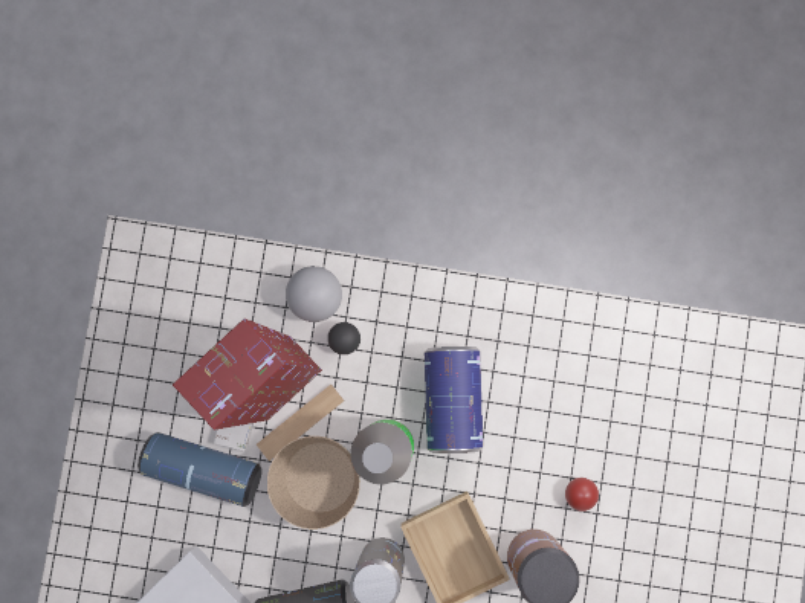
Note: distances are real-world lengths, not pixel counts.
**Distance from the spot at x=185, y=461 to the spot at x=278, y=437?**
0.111 m

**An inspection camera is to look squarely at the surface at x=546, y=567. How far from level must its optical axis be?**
90°

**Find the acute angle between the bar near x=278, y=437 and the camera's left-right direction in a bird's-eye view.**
39°

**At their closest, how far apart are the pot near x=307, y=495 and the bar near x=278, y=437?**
0.010 m

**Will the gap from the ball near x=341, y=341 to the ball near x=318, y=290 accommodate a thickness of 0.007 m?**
yes

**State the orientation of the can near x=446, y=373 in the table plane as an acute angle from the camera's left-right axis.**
88°

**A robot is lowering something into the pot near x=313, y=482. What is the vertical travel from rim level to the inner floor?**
0.053 m

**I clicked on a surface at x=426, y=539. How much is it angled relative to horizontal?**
0°

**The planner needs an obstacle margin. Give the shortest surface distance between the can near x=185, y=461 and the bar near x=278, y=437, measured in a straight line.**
0.012 m

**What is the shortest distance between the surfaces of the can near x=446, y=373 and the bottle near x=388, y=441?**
0.015 m

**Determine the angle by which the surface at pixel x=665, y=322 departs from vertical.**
90°

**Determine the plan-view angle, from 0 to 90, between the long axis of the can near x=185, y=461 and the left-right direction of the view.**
17°

